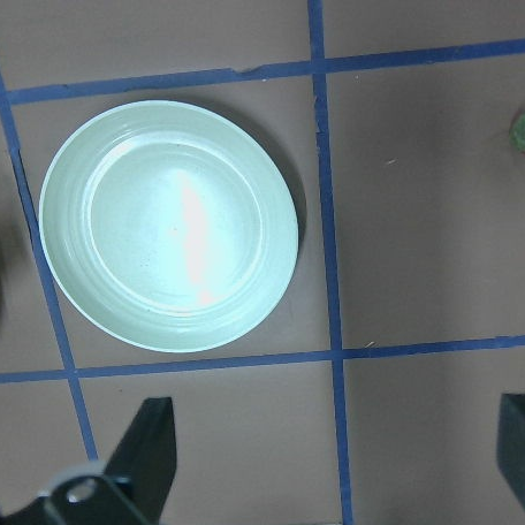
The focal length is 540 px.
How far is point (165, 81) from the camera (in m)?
0.40
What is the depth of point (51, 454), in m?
0.52
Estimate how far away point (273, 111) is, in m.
0.40
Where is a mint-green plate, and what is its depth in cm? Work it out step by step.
Position in the image: (168, 227)
Edges: (40, 226), (296, 226)
Size in the image = 296 - 40 = 256 px
Physical size: about 19.6 cm
Distance = focal length * physical size / size in the image = 540 * 19.6 / 256 = 41.3 cm
